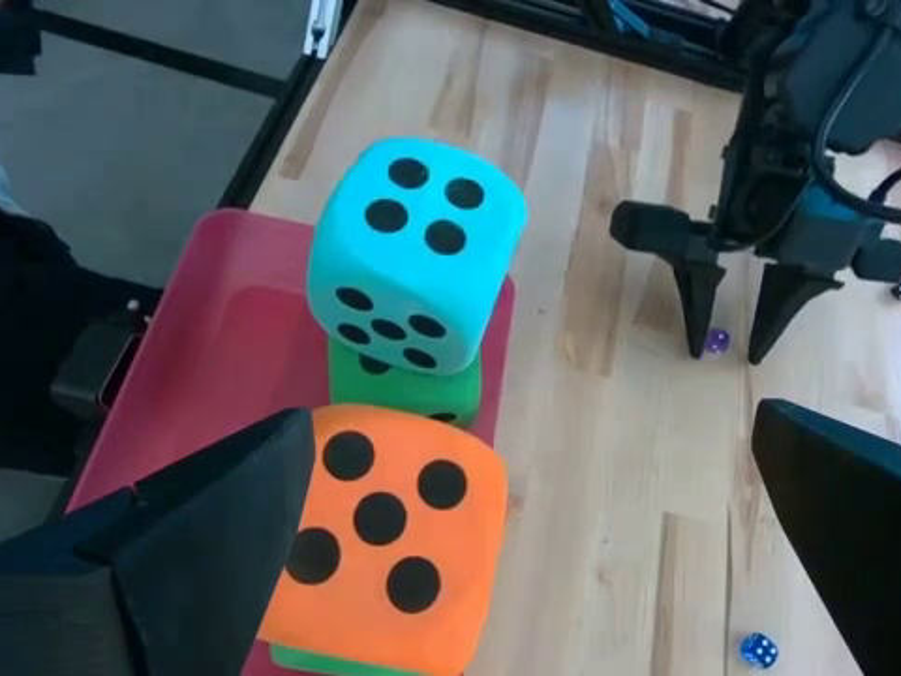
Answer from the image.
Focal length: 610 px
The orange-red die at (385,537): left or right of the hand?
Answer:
Left
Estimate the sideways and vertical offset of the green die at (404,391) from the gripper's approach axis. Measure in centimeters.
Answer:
5.3 centimeters left / 7.7 centimeters down
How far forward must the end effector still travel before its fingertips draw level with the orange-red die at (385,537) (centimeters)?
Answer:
6.3 centimeters
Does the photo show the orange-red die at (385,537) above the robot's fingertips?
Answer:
No
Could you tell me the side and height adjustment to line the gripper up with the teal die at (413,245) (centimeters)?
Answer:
4.1 centimeters left / 0.3 centimeters up
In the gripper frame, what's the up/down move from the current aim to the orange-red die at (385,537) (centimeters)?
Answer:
7.3 centimeters down
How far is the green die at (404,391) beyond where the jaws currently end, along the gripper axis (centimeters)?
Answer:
17.9 centimeters
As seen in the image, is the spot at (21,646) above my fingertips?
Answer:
No
